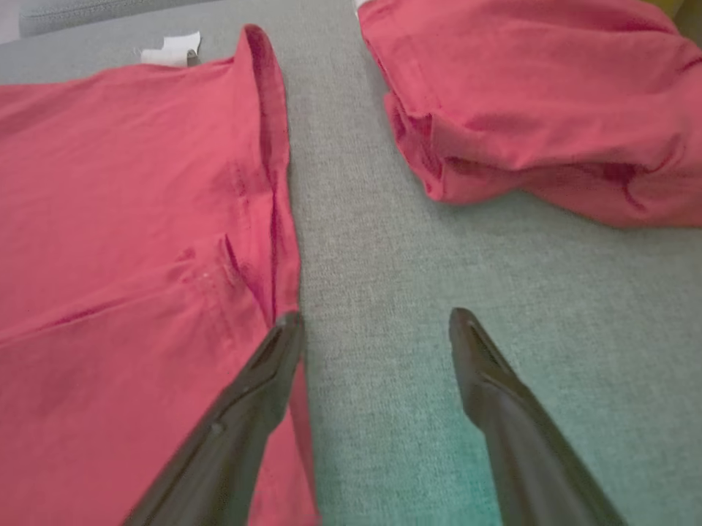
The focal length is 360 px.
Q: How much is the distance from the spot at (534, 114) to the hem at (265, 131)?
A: 12.3 centimetres
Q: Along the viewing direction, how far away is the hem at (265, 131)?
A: 18.6 centimetres
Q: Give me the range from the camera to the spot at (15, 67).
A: 25.5 centimetres
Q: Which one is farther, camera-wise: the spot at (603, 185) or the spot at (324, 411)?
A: The spot at (603, 185)
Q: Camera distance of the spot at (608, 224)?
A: 15.4 centimetres
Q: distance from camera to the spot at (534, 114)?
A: 14.0 centimetres
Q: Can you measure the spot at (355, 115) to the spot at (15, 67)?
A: 24.5 centimetres
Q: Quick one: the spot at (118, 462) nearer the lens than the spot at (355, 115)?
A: Yes
